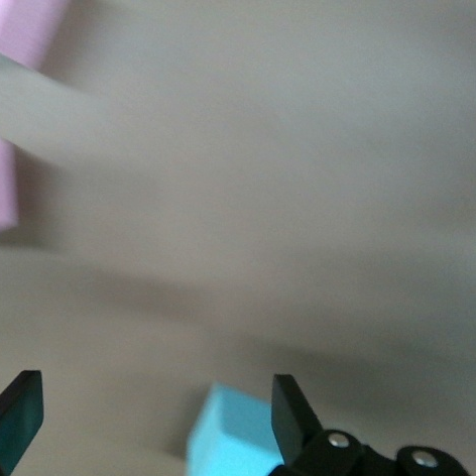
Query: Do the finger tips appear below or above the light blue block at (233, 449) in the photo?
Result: In the photo, the finger tips are above the light blue block at (233, 449).
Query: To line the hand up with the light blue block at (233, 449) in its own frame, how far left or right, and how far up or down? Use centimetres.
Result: Move the gripper 4.2 centimetres to the right and 7.3 centimetres down.
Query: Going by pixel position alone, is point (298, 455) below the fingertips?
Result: Yes.
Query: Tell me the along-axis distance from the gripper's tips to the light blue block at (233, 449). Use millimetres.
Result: Approximately 76 millimetres.
